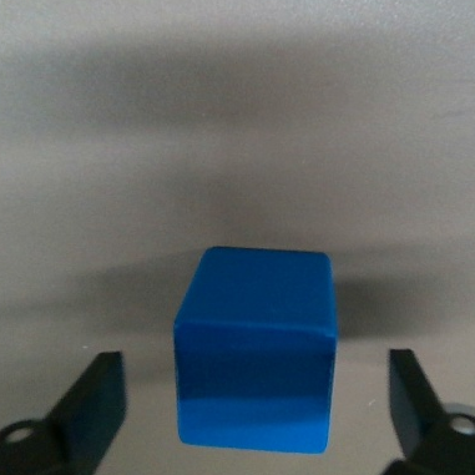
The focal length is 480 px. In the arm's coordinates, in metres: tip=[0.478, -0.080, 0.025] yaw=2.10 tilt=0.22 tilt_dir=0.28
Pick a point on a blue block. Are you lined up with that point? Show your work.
Blue block: pixel (256, 327)
Where the gripper would land: (256, 360)
Offset right in the picture ≈ 0.002 m
Offset up in the picture ≈ 0.021 m
Picture right, in the arm's axes = (cos(yaw), sin(yaw)) = (cos(2.10), sin(2.10)) = (-0.505, 0.863)
Picture up, in the arm's axes = (-sin(yaw), cos(yaw)) = (-0.863, -0.505)
Move = offset right × picture right + offset up × picture up = 0.002 × (-0.505, 0.863) + 0.021 × (-0.863, -0.505) = (-0.019, -0.009) m
Target = tip + move = (0.478, -0.080) + (-0.019, -0.009) = (0.459, -0.089) m
Length of the move = √((-0.019)² + (-0.009)²) = 0.021 m
Lined up (within 0.02 m)? 0.021 ≥ 0.02, so no
